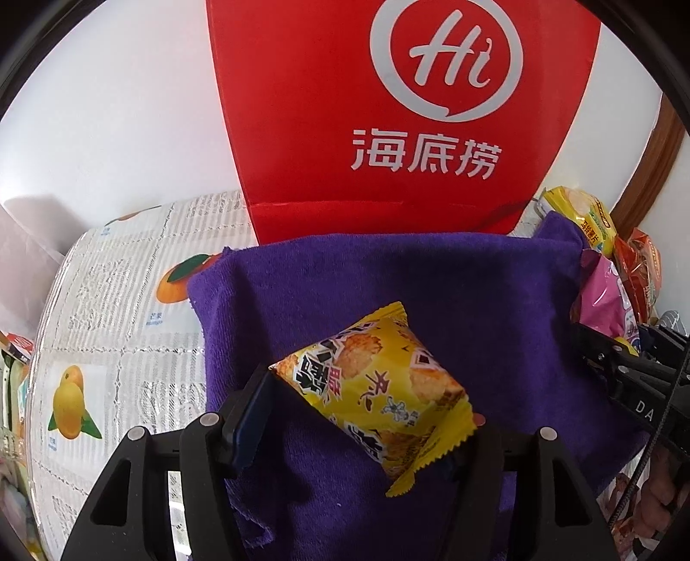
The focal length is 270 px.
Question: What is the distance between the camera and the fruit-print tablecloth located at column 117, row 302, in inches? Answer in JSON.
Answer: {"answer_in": 6.7}

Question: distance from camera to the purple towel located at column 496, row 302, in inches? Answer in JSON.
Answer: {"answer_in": 7.0}

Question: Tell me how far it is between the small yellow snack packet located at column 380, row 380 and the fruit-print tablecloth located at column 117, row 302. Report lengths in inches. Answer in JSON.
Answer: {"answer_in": 8.9}

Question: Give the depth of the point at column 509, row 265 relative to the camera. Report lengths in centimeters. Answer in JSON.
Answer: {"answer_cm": 18.2}

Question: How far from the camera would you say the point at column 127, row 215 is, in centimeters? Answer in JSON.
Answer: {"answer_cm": 22.9}

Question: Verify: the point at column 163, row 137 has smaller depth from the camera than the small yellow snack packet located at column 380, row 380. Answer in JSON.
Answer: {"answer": false}

